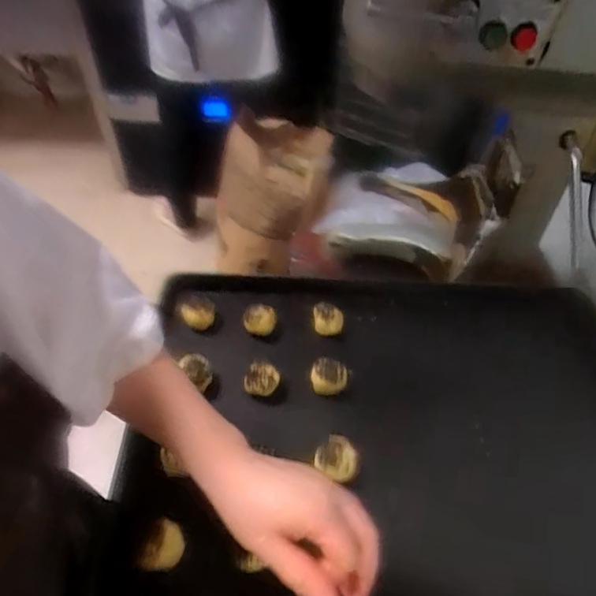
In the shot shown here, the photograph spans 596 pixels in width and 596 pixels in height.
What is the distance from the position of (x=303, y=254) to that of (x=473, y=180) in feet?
1.562

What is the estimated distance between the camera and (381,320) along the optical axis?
2.184 ft

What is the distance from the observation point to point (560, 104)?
701 millimetres

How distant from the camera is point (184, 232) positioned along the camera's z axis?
172.8 centimetres

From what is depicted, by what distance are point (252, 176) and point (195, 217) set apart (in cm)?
48.8

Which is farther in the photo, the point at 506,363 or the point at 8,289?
the point at 506,363

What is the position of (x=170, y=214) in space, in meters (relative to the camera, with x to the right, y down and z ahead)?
(-0.448, -0.296, 1.722)

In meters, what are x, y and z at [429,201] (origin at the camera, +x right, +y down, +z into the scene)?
(0.271, -0.199, 1.009)

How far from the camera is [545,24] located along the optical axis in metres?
0.592

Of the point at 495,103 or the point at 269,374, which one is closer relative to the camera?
the point at 269,374

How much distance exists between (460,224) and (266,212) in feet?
1.636

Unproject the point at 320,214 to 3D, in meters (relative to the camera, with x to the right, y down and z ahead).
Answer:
(0.055, -0.207, 1.204)

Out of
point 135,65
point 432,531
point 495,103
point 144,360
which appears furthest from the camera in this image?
point 135,65

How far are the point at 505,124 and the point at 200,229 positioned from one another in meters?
1.127

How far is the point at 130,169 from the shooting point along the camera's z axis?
1.720m

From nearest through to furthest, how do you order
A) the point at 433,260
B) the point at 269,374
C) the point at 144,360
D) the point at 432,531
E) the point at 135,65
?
the point at 144,360
the point at 269,374
the point at 432,531
the point at 433,260
the point at 135,65

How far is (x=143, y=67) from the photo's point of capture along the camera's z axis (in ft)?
4.364

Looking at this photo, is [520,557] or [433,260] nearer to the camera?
[520,557]

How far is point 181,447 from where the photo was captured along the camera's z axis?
36.4 cm

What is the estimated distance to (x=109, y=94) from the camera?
1.498 meters

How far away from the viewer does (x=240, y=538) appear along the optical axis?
345mm

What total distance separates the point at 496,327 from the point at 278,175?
0.743 metres

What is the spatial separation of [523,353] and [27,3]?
159.1cm
